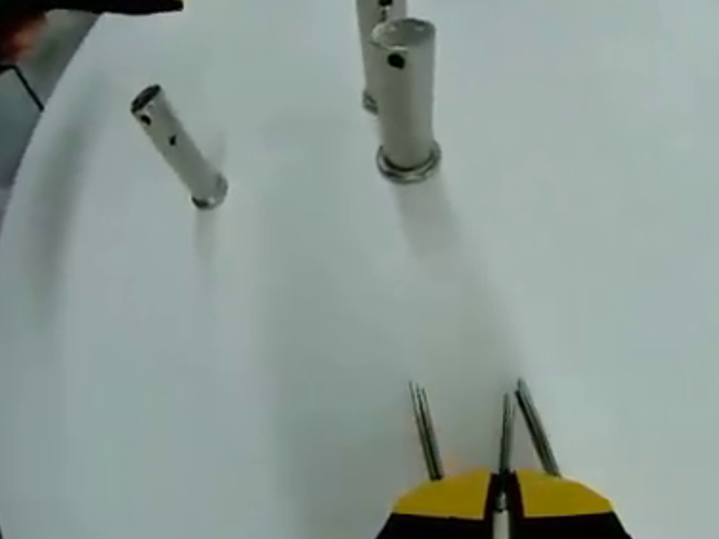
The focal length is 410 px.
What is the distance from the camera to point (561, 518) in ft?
0.216

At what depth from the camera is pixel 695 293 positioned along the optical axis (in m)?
0.117

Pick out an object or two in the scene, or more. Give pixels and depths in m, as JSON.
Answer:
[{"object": "pinched cotter pin", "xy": [507, 434], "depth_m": 0.115}]

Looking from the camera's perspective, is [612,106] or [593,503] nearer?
[593,503]

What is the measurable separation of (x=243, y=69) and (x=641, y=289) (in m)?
0.235

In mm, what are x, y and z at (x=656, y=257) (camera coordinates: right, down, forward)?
(115, -6, 127)

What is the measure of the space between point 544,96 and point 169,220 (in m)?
0.187

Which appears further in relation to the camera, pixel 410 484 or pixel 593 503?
pixel 410 484

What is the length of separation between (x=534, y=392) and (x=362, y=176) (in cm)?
10.6

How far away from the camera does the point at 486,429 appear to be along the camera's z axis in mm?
117

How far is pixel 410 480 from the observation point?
115 millimetres

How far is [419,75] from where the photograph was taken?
0.115 metres

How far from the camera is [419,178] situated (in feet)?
0.519

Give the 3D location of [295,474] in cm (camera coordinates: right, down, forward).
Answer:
(-2.5, 6.7, 12.3)

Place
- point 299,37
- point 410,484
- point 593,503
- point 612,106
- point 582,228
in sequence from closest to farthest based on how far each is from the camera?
point 593,503 → point 410,484 → point 582,228 → point 612,106 → point 299,37

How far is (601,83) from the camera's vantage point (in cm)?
16.9

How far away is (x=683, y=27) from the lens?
0.187m

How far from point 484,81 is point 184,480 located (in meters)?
0.218
